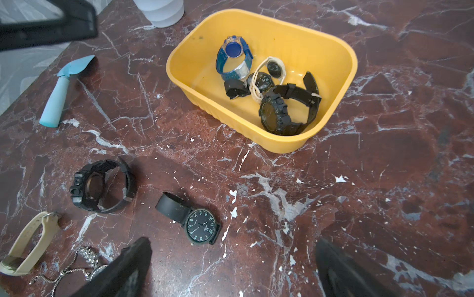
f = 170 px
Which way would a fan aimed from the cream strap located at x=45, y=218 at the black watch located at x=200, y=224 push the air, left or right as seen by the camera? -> right
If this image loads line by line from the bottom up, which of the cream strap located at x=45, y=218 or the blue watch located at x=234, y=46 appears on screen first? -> the cream strap
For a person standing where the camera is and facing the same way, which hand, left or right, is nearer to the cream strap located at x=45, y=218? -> left
